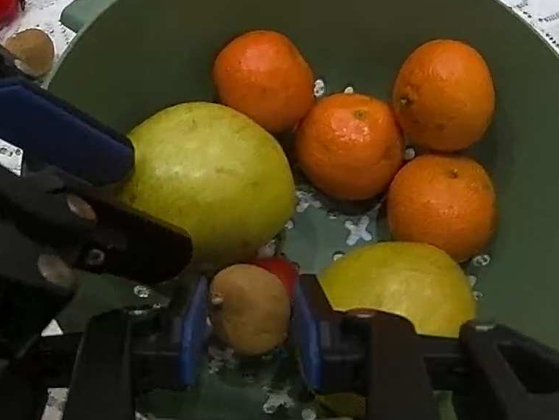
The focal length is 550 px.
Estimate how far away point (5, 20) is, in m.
0.29
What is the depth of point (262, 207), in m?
0.19
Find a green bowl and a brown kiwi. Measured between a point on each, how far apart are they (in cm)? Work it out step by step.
Green bowl: pixel (538, 46), depth: about 19.1 cm
Brown kiwi: pixel (249, 309), depth: about 14.4 cm
Offset across the image: about 14.1 cm
Depth offset = 19.1 - 14.4 = 4.7 cm
Straight-line distance = sqrt(offset across the image^2 + depth offset^2) = sqrt(14.1^2 + 4.7^2) = 14.9 cm
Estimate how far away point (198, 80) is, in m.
0.24
